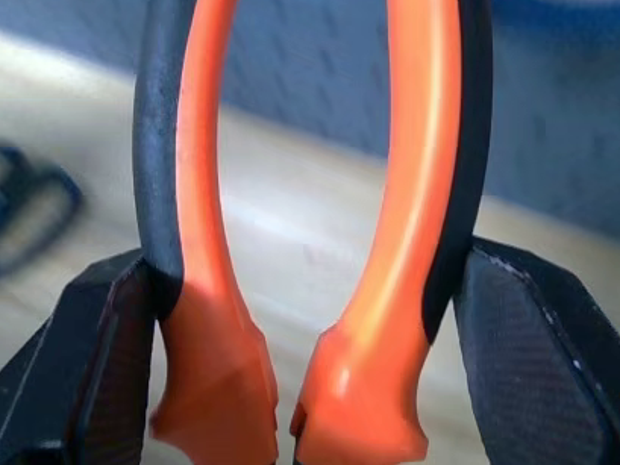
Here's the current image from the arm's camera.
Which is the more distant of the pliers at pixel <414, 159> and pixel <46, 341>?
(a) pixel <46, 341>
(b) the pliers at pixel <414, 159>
(b) the pliers at pixel <414, 159>
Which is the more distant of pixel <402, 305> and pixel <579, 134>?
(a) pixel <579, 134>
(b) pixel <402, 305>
(a) pixel <579, 134>
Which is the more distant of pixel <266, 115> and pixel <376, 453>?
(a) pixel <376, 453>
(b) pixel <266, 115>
(b) pixel <266, 115>
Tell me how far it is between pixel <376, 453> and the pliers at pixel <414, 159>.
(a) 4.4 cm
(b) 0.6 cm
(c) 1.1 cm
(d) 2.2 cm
(a) 4.4 cm
